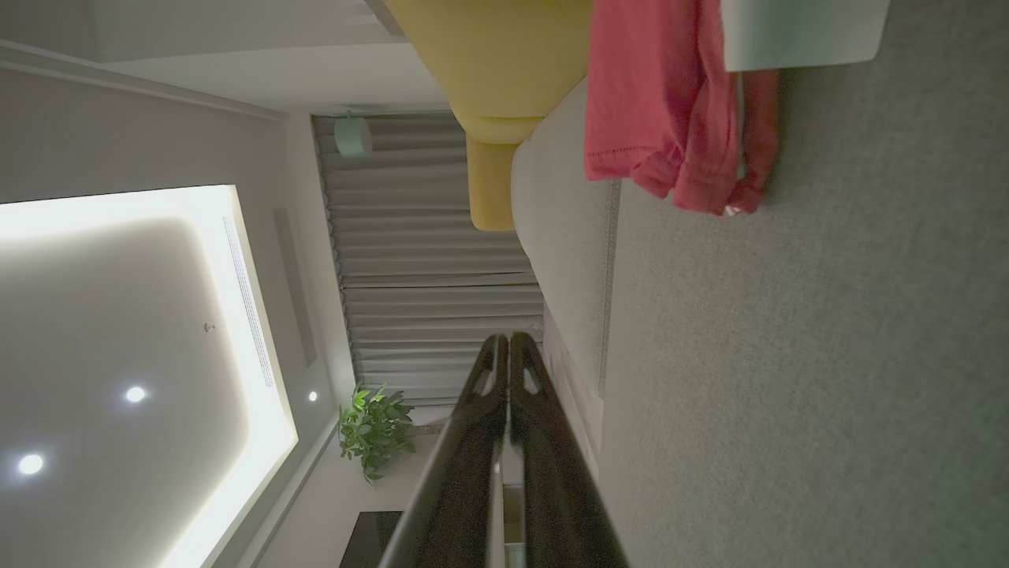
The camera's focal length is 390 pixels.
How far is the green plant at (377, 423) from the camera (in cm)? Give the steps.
True span ≈ 74.6 cm
Edges: (340, 454), (403, 403)
Span in the image = √((403 − 340)² + (454 − 403)²) = 81 px
Distance from the camera = focal length × true span / span in the image = 390 × 74.6 / 81 = 359.2 cm
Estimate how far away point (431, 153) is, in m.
3.421
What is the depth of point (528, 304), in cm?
388.4
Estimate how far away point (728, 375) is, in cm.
19.1
